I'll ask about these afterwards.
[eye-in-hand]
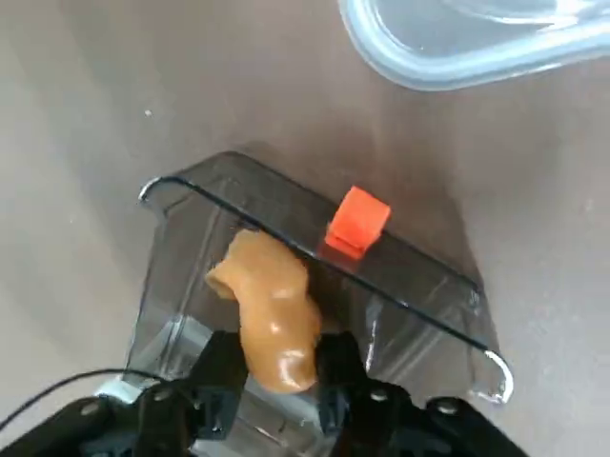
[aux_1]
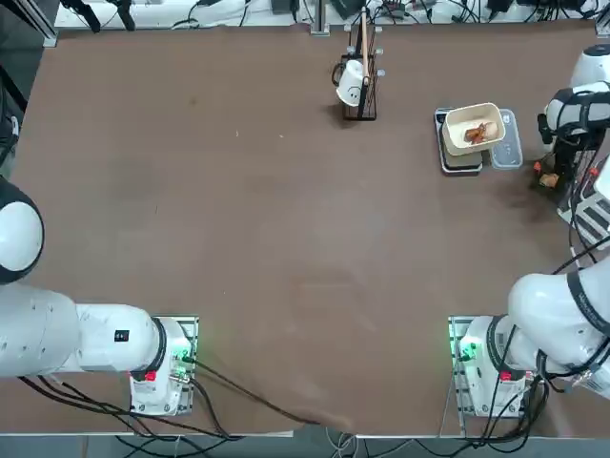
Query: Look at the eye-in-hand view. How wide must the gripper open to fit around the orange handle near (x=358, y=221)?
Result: 0.6 inches
